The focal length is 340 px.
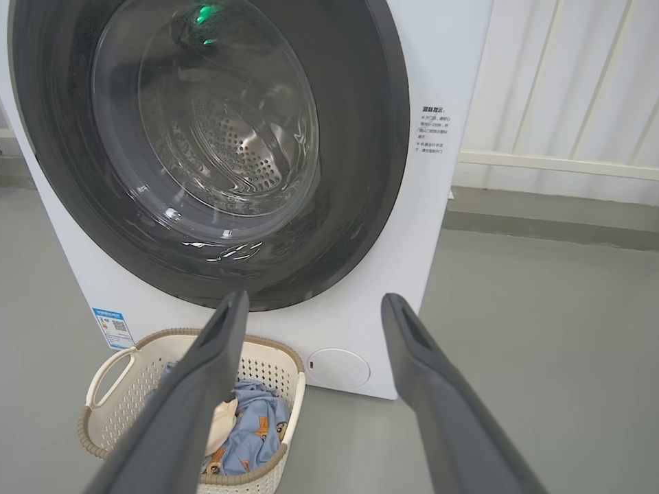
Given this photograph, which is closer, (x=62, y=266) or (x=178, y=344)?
(x=178, y=344)

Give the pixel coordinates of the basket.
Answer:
(119, 412)

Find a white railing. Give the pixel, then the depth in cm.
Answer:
[585, 165], 111.5 cm

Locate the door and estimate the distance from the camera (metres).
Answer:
(366, 172), 0.350 metres

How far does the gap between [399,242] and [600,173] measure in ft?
3.481

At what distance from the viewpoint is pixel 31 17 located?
320 millimetres

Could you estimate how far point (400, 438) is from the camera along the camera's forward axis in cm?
55.9

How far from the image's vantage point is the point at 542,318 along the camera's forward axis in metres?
0.841

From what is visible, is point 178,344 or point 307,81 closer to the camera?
point 307,81

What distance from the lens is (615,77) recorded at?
992mm

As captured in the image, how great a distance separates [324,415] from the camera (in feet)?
1.909

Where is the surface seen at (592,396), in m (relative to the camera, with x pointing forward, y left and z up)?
(0.656, -0.486, -0.278)

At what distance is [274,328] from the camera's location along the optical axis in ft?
1.772

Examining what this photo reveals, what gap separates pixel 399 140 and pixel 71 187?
416 millimetres

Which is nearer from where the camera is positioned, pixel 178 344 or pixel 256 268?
pixel 256 268

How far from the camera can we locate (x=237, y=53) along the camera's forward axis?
1.226 feet

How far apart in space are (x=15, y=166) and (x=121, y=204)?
1.428 meters

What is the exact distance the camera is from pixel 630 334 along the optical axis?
0.808 m

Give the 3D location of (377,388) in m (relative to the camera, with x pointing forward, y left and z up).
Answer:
(0.580, -0.079, -0.238)
